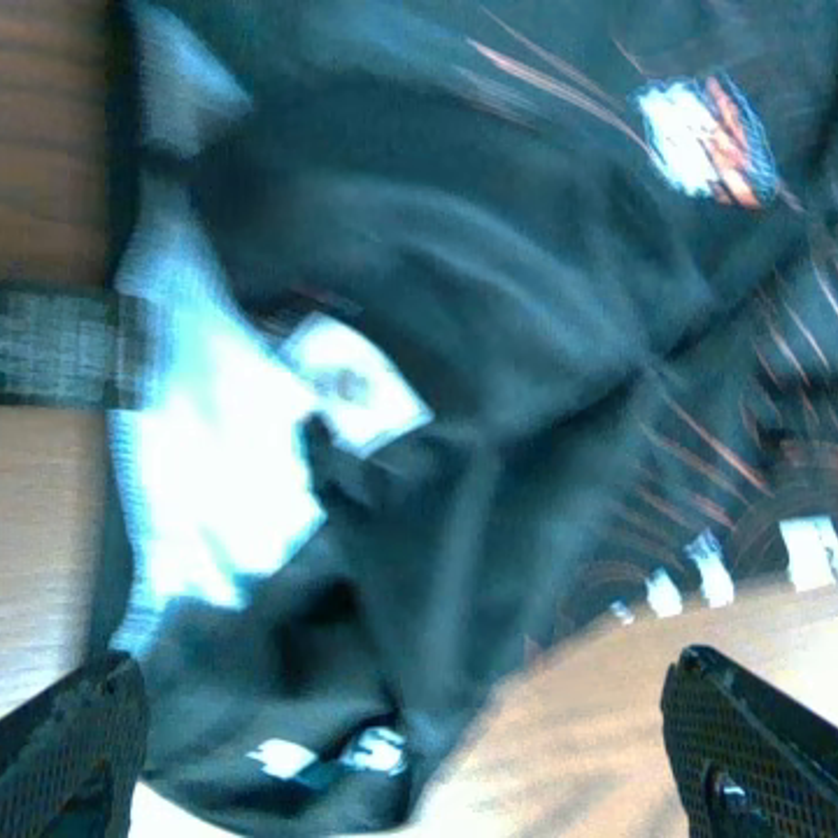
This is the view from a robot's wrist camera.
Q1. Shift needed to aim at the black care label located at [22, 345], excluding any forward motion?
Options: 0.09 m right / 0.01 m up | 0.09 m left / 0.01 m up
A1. 0.09 m left / 0.01 m up

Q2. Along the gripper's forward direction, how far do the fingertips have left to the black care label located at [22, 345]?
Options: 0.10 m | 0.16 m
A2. 0.10 m

